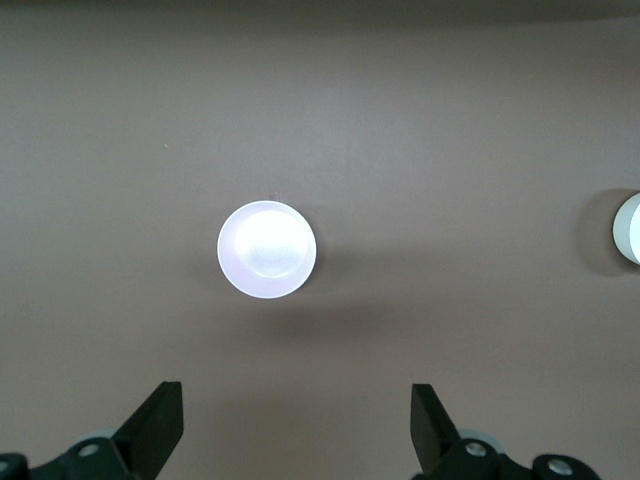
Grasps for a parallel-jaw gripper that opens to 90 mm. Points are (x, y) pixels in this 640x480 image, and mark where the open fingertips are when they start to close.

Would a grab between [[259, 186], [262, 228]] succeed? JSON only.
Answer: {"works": true}

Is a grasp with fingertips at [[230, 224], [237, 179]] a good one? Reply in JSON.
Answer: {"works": false, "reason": "finger_hits_object"}

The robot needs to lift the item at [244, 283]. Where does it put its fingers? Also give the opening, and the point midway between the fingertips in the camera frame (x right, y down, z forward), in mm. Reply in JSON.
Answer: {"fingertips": [[287, 267], [305, 288]], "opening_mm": 36, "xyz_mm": [-34, 44, 502]}

